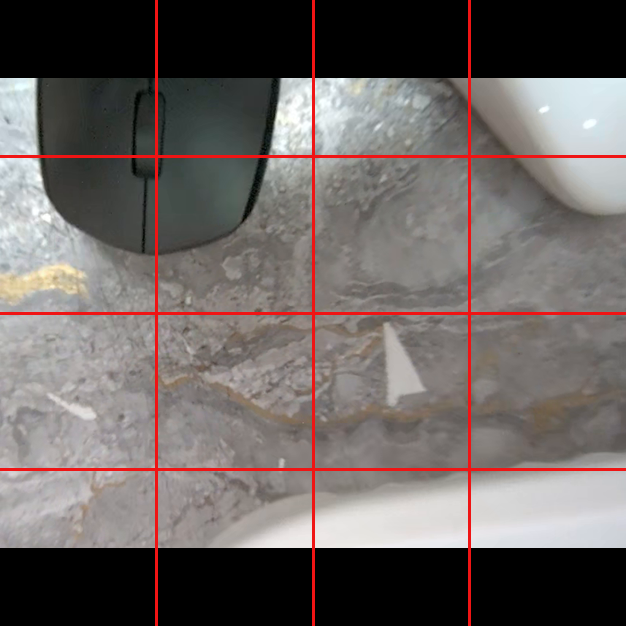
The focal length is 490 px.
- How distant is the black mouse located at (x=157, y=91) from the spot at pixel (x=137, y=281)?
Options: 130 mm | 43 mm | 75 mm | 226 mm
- 43 mm
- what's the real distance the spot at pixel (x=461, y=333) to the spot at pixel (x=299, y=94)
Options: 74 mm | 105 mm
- 74 mm
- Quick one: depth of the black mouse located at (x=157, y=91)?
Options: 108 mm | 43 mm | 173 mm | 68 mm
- 108 mm
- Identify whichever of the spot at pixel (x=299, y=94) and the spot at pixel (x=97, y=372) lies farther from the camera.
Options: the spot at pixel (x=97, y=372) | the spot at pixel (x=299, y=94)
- the spot at pixel (x=299, y=94)
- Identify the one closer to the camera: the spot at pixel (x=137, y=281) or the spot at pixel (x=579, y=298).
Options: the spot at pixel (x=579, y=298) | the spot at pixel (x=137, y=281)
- the spot at pixel (x=137, y=281)
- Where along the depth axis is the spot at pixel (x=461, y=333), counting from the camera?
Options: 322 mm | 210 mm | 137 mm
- 137 mm
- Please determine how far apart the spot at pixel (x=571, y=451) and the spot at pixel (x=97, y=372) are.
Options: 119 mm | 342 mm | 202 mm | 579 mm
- 119 mm
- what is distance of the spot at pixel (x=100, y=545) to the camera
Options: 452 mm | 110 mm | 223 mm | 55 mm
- 110 mm
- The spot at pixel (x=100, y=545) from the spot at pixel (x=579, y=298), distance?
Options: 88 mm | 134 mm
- 134 mm
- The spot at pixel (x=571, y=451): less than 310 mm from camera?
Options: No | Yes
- Yes
